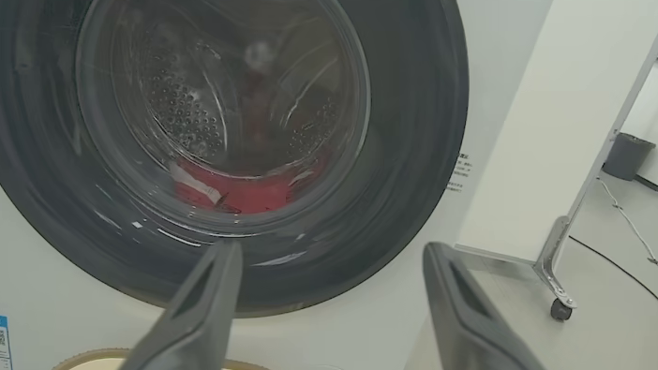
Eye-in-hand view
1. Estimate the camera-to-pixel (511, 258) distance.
The camera is 1.31 m from pixel (511, 258).
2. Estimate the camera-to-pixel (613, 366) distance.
The camera is 1.05 m from pixel (613, 366).
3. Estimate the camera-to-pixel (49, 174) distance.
The camera is 0.47 m from pixel (49, 174).
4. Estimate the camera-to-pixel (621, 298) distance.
The camera is 1.41 m from pixel (621, 298).
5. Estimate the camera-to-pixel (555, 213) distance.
The camera is 1.24 m from pixel (555, 213).
